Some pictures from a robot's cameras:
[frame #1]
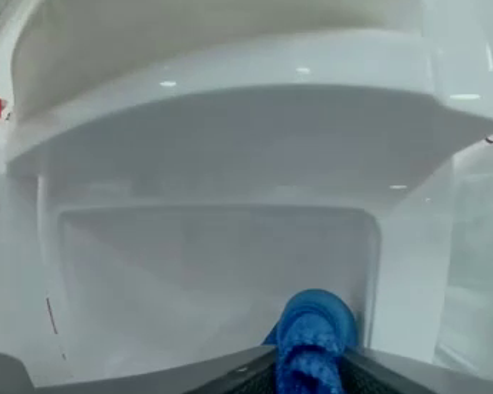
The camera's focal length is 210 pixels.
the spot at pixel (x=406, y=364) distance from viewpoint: 2.0 inches
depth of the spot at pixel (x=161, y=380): 2.4 inches
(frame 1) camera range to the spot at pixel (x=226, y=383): 2.3 inches
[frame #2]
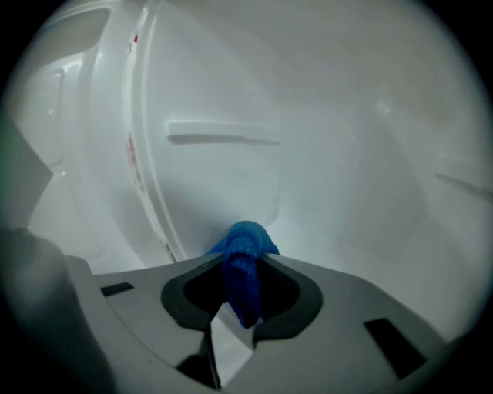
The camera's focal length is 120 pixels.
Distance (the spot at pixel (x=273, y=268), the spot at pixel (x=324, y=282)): 1.4 inches
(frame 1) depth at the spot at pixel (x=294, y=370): 2.6 inches
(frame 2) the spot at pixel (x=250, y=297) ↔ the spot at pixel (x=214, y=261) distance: 1.8 inches
